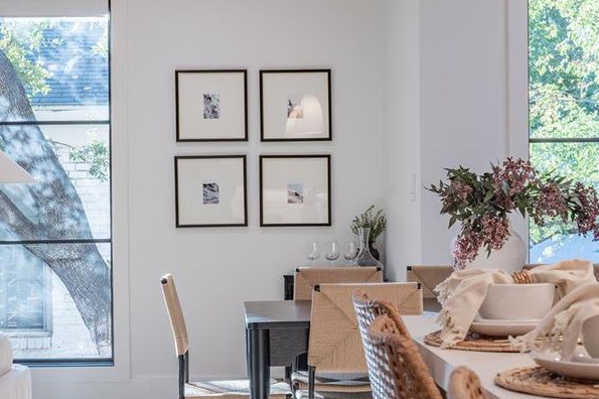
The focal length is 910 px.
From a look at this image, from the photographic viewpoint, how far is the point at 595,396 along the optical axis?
126 cm

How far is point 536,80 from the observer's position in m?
5.09

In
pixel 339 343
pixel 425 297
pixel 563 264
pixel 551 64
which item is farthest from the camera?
pixel 551 64

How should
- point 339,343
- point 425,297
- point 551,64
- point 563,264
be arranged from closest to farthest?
point 563,264 → point 339,343 → point 425,297 → point 551,64

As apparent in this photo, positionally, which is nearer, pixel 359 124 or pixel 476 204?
pixel 476 204

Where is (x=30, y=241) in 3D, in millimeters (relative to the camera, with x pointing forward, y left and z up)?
(5751, 1723, -267)

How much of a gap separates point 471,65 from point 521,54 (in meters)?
0.28

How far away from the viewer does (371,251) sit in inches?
227

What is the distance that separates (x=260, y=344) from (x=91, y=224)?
270 cm

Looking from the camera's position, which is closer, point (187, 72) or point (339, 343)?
point (339, 343)

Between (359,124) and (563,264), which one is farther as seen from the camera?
(359,124)

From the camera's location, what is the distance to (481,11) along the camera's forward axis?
191 inches

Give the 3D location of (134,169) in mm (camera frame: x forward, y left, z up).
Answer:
(5750, 1049, 189)

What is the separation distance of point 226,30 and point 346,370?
309cm

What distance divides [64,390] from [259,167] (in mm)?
1875

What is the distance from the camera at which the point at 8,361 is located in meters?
3.04

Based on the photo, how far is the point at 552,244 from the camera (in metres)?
5.13

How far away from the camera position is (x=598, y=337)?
1.35m

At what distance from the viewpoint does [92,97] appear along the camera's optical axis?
230 inches

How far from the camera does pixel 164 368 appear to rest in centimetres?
574

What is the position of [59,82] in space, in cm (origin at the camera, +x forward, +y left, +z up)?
(582, 154, 76)

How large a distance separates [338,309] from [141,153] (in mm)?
2808

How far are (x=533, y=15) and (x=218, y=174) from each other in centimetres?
210
